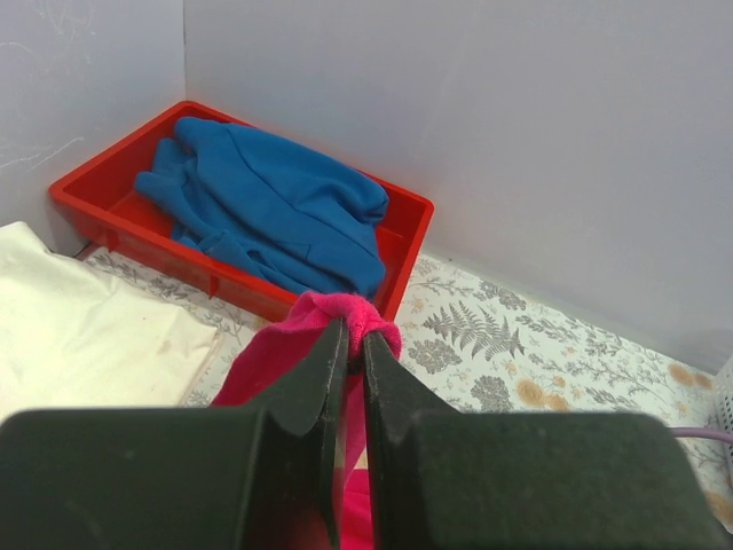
**How far does the camera sit from the spot at (538, 249)? (Unit: m)**
Roughly 0.693 metres from the viewpoint.

**Checking: how far is the spot at (61, 383) from my camera right now? (Unit: m)**
Approximately 0.409 metres.

**Give the 3D distance separating the spot at (179, 147) and the spot at (538, 249). (Unit: m)**
I get 0.562 metres.

**I want to know how far the spot at (179, 147) is from the camera. (Unit: m)**
The spot at (179, 147) sits about 0.652 metres away.

**Where along the depth axis is the spot at (481, 352), counting from the camera? (Unit: m)**
Close to 0.626 metres.

**The spot at (143, 41) to the spot at (509, 206), how far? (Unit: m)**
It comes to 0.545 metres.

